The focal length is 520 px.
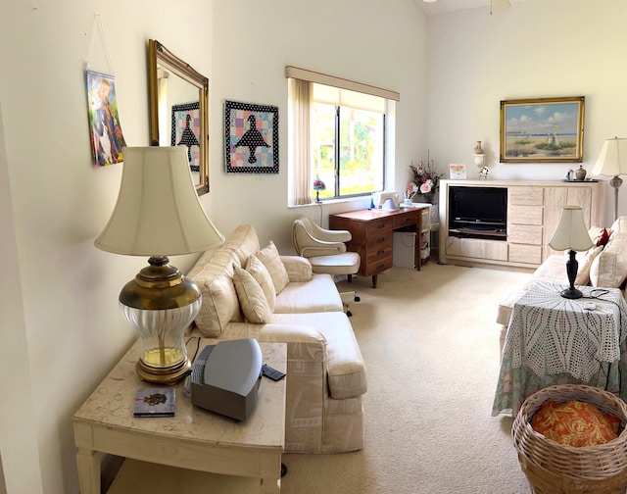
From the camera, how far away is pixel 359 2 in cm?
558

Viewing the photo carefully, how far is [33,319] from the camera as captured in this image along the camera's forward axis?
146 centimetres

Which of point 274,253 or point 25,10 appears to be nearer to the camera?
point 25,10

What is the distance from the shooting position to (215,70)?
3904mm

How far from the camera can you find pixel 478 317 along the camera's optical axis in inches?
181

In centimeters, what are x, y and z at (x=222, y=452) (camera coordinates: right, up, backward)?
(-27, -60, -153)

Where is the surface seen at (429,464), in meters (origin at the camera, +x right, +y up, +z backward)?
(0.54, -1.01, -2.43)

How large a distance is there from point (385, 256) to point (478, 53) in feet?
10.4

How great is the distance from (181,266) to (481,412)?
1892 millimetres

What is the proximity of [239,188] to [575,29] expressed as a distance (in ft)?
15.2

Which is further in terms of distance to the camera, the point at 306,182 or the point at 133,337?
the point at 306,182

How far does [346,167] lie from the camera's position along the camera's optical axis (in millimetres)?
5996

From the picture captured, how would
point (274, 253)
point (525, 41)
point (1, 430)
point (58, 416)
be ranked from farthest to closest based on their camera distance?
point (525, 41) → point (274, 253) → point (58, 416) → point (1, 430)

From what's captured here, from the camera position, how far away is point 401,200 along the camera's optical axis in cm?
688

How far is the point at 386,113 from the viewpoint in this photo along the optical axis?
654cm

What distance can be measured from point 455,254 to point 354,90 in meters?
2.49

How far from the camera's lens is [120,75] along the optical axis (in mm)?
2109

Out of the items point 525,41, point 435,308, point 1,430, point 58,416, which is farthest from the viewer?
point 525,41

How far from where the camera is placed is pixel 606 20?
596cm

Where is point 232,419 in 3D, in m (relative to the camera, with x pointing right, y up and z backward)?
(-0.25, -0.53, -1.60)

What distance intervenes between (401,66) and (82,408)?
5.87m

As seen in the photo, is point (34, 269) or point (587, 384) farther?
point (587, 384)

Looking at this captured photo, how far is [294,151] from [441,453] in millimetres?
3214
